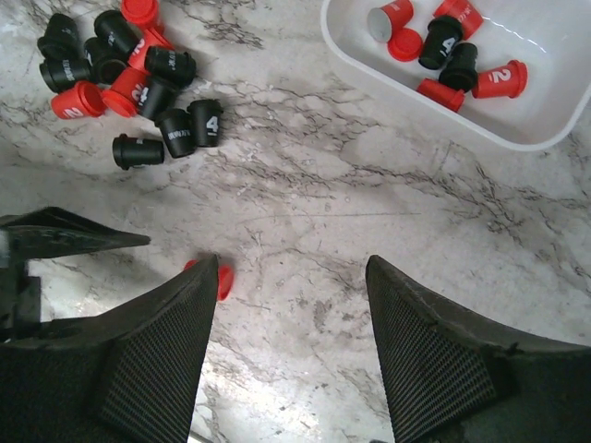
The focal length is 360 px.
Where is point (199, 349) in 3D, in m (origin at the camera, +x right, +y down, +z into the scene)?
(-0.033, 0.043, 0.124)

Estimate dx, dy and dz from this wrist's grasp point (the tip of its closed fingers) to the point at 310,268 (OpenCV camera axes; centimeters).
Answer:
(1.9, 2.7, 21.6)

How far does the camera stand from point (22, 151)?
1.251 feet

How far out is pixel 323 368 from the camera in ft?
1.167

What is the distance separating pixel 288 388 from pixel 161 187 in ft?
0.787

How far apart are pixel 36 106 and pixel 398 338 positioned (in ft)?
1.471

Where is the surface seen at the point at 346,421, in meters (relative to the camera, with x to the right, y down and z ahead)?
(0.048, 0.193, 0.351)

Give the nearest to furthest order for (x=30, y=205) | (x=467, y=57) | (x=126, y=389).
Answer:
(x=126, y=389) → (x=467, y=57) → (x=30, y=205)

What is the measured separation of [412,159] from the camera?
37.4cm

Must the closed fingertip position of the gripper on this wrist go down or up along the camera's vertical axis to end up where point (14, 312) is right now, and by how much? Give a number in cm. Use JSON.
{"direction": "down", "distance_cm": 4.2}

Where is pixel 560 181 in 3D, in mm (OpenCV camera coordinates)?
(271, -43, 369)

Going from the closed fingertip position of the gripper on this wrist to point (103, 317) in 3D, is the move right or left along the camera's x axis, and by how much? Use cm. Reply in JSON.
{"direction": "left", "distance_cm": 4.2}

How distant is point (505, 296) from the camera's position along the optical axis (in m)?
0.359

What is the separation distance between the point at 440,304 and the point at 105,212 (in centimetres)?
36.7

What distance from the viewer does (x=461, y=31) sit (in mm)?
353

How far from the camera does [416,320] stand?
0.290ft

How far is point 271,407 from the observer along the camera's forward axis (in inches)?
13.90

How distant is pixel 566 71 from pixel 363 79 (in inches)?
8.18

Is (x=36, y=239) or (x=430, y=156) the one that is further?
(x=430, y=156)

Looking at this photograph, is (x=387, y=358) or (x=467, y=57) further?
(x=467, y=57)

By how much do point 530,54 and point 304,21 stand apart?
9.49 inches

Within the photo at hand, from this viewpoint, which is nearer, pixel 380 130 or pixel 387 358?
pixel 387 358

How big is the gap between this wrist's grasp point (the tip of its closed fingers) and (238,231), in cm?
22.8

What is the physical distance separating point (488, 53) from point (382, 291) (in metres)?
0.371

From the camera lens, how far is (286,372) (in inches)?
14.01

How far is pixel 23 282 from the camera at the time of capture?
262mm

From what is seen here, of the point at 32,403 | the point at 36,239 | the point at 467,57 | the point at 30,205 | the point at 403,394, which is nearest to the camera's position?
the point at 32,403
